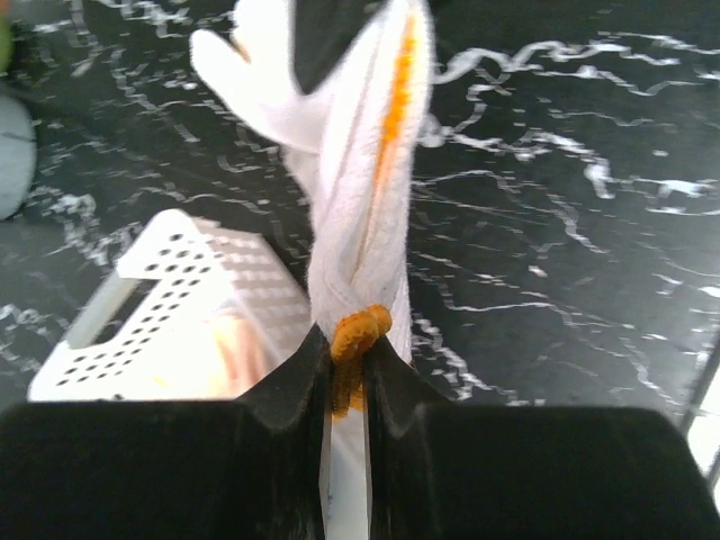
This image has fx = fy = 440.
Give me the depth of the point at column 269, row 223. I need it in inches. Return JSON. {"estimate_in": 13.2}
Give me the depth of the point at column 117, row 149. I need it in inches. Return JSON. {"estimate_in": 16.1}
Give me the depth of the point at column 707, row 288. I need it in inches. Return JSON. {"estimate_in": 8.8}
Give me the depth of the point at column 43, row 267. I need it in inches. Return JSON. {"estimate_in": 18.1}
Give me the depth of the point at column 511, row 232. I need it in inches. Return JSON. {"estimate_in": 10.4}
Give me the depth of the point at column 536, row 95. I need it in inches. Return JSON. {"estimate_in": 10.1}
